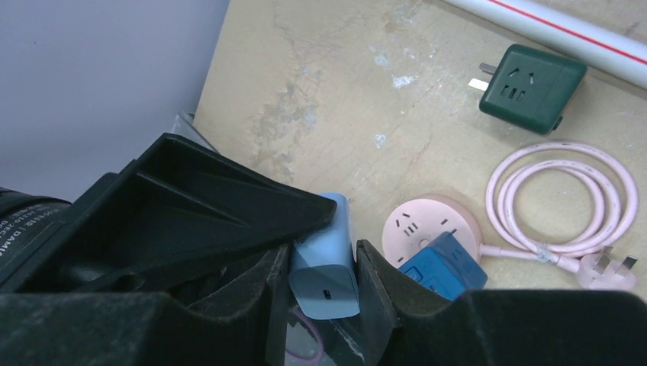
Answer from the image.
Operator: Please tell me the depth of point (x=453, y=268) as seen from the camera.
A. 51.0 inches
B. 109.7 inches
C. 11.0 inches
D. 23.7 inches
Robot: C.
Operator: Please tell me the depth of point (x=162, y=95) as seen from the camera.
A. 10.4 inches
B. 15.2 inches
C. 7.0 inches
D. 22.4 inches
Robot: D.
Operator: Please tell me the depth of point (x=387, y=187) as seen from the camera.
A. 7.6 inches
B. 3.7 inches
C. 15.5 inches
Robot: C.
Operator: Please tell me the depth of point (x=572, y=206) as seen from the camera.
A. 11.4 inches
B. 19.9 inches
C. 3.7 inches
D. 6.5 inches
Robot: A.
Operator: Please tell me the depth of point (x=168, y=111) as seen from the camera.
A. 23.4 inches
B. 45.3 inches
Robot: A.
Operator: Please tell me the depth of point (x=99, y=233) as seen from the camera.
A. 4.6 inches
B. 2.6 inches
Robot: A.
